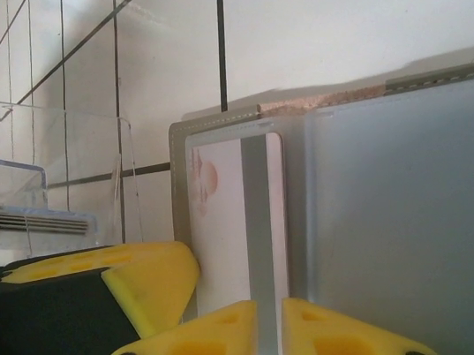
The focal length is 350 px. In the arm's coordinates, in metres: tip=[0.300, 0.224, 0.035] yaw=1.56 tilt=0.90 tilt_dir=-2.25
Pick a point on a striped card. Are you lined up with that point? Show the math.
Striped card: pixel (263, 230)
Spot straight below the gripper: (302, 306)
Offset right in the image ≈ -0.014 m
Offset up in the image ≈ 0.022 m
Image right, in the arm's axes = (cos(yaw), sin(yaw)) = (cos(1.56), sin(1.56)) = (0.011, 1.000)
Image up, in the arm's axes = (-sin(yaw), cos(yaw)) = (-1.000, 0.011)
Move = offset right × image right + offset up × image up = -0.014 × (0.011, 1.000) + 0.022 × (-1.000, 0.011) = (-0.022, -0.014) m
Target = tip + move = (0.300, 0.224) + (-0.022, -0.014) = (0.278, 0.210) m
Length of the move = √((-0.022)² + (-0.014)²) = 0.026 m
Lined up (within 0.02 m)? 0.026 ≥ 0.02, so no
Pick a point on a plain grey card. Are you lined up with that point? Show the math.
Plain grey card: pixel (422, 221)
Spot straight below the gripper: (302, 306)
Offset right in the image ≈ 0.036 m
Offset up in the image ≈ 0.026 m
Image right, in the arm's axes = (cos(yaw), sin(yaw)) = (cos(1.56), sin(1.56)) = (0.011, 1.000)
Image up, in the arm's axes = (-sin(yaw), cos(yaw)) = (-1.000, 0.011)
Move = offset right × image right + offset up × image up = 0.036 × (0.011, 1.000) + 0.026 × (-1.000, 0.011) = (-0.026, 0.036) m
Target = tip + move = (0.300, 0.224) + (-0.026, 0.036) = (0.274, 0.260) m
Length of the move = √((-0.026)² + 0.036²) = 0.044 m
Lined up (within 0.02 m)? 0.044 ≥ 0.02, so no
